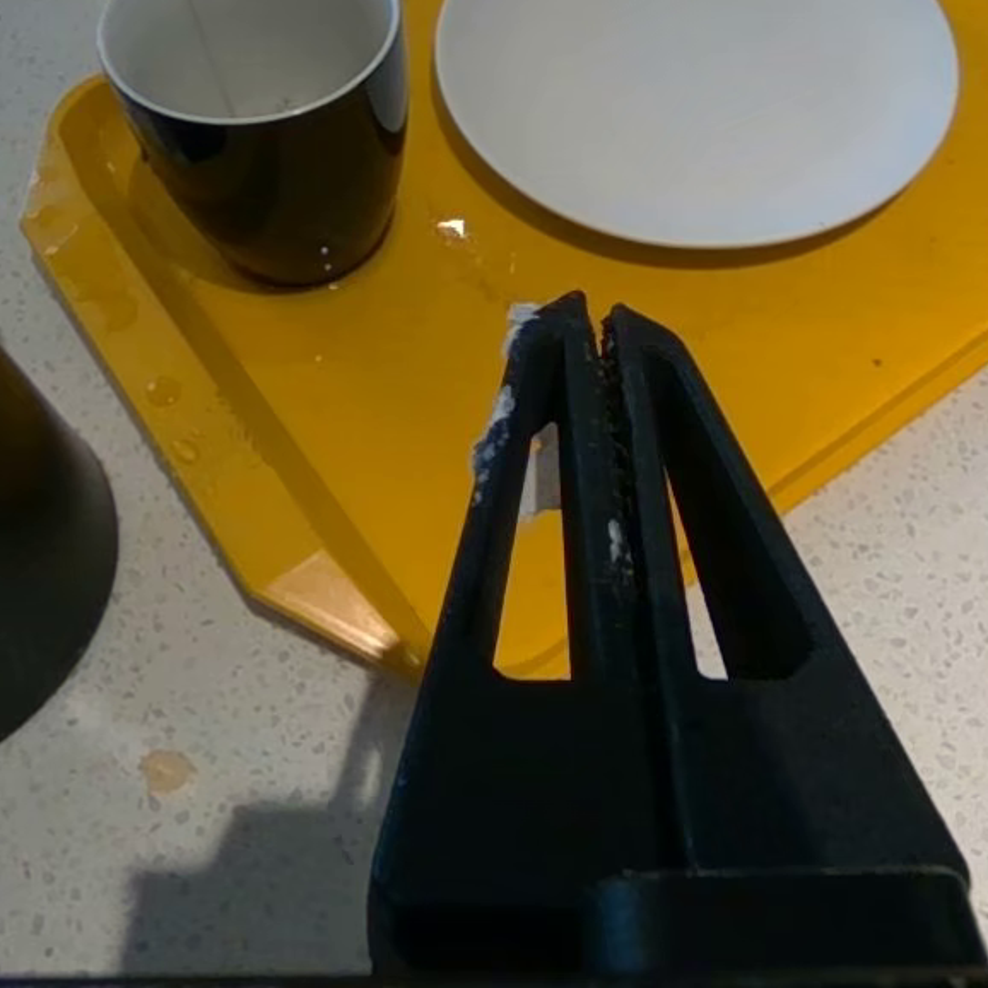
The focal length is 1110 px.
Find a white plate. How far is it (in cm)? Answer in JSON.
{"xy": [693, 57], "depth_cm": 45.0}
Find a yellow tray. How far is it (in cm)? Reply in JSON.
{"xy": [935, 320], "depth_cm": 39.2}
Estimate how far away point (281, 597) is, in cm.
31.5
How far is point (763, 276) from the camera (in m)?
0.403
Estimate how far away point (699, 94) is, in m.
0.440
